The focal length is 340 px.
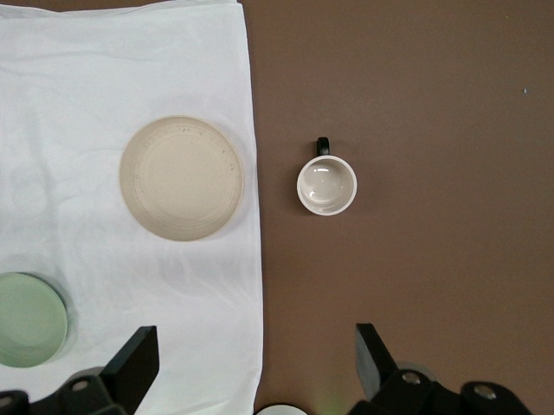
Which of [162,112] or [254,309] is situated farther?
[254,309]

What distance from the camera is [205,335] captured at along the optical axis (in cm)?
65.8

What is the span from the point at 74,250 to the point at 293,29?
1.903 feet

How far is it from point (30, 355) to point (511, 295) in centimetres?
94.8

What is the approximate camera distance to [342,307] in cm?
64.7

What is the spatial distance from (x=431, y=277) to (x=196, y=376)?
0.504 meters

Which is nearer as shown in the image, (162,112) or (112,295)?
(162,112)

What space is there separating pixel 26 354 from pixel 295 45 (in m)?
0.794

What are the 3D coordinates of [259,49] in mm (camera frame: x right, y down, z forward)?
(-35, -280, 585)

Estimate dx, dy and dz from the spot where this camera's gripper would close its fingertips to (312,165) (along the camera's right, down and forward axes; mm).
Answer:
(70, -136, 427)

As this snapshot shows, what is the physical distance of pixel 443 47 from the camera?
570 mm

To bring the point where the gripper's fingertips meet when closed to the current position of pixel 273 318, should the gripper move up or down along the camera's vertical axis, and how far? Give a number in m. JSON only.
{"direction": "down", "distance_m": 0.156}

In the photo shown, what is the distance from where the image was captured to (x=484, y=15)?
56.0 centimetres

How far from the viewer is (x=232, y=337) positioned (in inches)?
25.91

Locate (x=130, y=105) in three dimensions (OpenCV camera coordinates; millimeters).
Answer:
(-271, -188, 606)

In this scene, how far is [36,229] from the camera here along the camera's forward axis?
0.643 metres

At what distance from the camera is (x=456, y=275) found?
62.8cm

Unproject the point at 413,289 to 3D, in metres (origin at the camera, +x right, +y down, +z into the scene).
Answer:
(0.255, 0.153, 0.636)

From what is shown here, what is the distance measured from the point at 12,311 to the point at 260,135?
60.3cm

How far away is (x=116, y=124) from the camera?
2.007 feet

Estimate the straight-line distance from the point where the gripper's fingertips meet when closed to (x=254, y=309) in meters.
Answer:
0.506

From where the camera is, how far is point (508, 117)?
1.910ft

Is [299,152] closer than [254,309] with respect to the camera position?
Yes

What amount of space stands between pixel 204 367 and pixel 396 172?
53.1 cm

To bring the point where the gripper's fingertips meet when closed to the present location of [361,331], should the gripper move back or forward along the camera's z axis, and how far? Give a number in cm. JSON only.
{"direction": "back", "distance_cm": 2.4}
